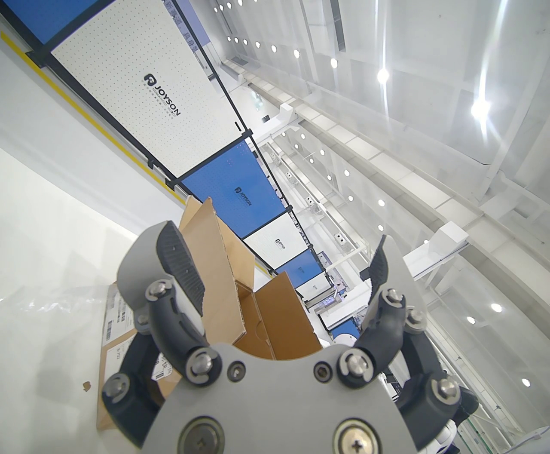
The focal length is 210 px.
Which has the larger distance to the camera, the spot at (304,206) or the spot at (462,85)?
spot at (304,206)
Which has the larger distance to the camera, the spot at (327,296) or the spot at (93,35)?
spot at (327,296)
Which has the larger distance to the camera, the spot at (477,365) or the spot at (484,132)?
spot at (477,365)
What's the camera depth reading for the spot at (279,205) (m)? Roughly is fine. Number only.
3.4
